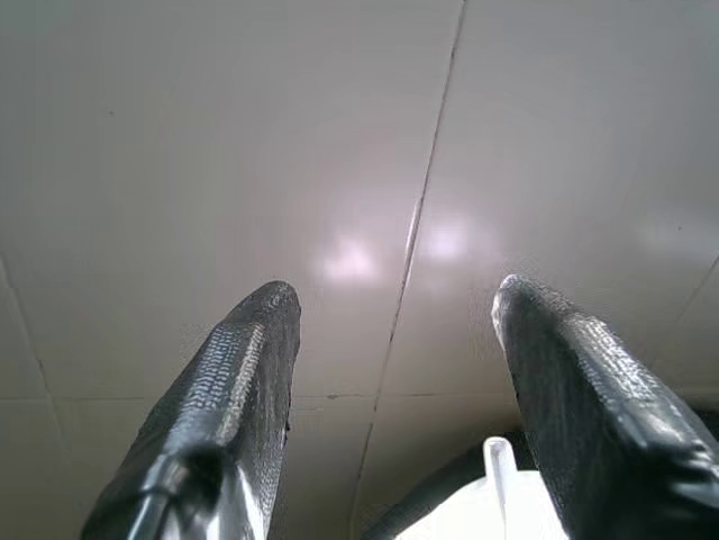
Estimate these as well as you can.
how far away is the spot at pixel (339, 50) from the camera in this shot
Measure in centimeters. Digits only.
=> 19.3
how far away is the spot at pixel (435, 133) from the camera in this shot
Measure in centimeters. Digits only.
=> 21.8
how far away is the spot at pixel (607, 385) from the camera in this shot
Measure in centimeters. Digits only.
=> 6.2
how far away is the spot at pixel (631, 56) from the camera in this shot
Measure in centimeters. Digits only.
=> 21.6
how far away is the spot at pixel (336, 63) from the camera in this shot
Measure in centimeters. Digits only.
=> 19.5
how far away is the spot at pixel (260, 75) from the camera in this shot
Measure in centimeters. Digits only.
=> 19.4
